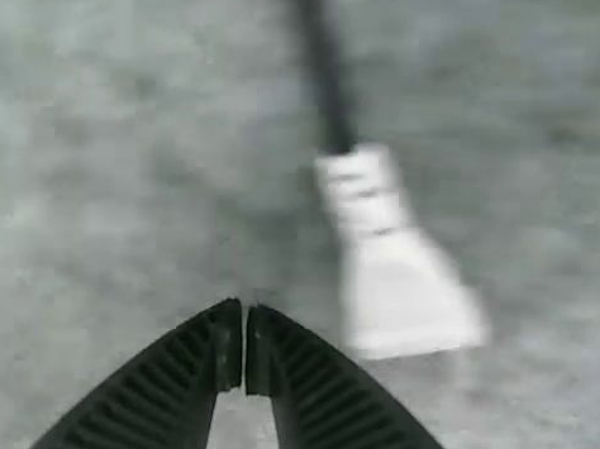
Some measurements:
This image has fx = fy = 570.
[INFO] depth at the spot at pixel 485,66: 3.6 inches
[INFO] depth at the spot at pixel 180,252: 4.8 inches
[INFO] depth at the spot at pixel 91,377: 5.9 inches
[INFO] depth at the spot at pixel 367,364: 5.1 inches
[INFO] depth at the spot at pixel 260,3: 3.6 inches
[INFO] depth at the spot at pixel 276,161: 4.1 inches
